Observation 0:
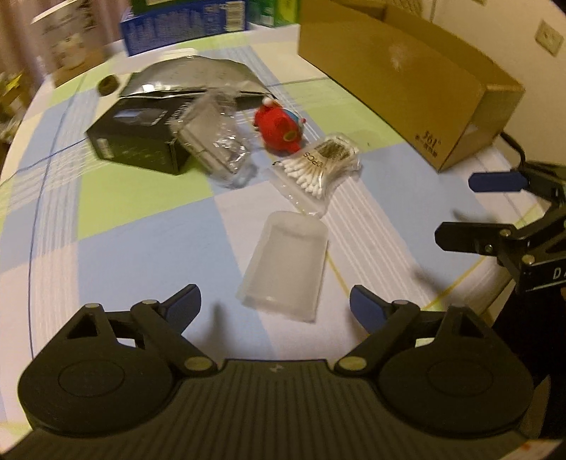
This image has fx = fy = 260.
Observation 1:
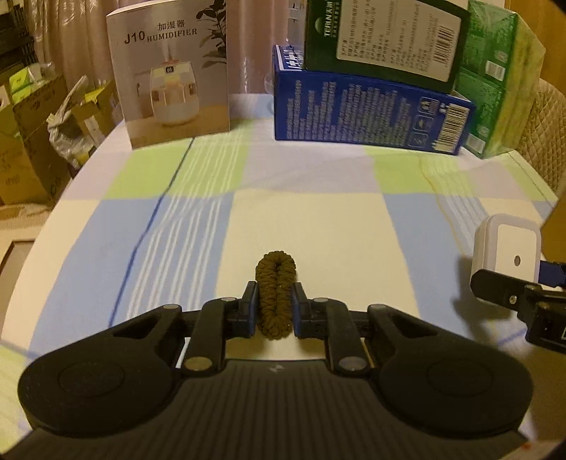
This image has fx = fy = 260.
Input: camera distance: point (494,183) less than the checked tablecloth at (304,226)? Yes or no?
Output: No
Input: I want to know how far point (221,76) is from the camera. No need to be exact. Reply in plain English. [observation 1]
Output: Looks like 26 cm.
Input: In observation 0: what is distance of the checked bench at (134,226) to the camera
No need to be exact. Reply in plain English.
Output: I'd say 21 cm.
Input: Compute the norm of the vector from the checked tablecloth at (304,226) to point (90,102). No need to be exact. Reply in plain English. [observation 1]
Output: Close to 76 cm.
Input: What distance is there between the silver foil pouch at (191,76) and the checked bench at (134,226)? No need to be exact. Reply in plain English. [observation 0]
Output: Roughly 18 cm.
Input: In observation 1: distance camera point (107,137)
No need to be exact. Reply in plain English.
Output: Its depth is about 31 cm.
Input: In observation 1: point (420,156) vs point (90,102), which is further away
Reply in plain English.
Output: Point (90,102), I'd say.
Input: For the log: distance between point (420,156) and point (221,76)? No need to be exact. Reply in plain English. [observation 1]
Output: My estimate is 26 cm.
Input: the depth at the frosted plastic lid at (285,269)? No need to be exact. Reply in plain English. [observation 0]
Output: It's 19 cm away.
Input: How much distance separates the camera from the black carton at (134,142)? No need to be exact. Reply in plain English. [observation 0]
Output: 21 cm.
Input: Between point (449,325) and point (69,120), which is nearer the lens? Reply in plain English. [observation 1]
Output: Point (449,325), by the look of it.
